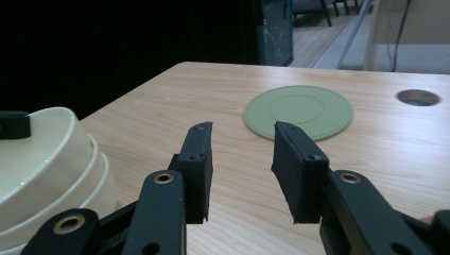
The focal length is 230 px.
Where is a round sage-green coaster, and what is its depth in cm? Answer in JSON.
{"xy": [308, 106], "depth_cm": 35.2}
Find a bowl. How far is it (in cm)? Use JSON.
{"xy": [36, 177], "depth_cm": 15.6}
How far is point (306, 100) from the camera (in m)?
0.37
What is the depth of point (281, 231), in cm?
20.7
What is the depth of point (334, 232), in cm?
6.8
